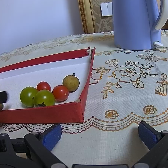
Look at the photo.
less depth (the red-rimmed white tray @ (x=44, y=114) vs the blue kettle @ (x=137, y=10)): the red-rimmed white tray
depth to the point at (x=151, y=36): 13.0 in
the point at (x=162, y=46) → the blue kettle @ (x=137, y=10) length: 4.5 in
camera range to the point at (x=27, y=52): 22.6 in
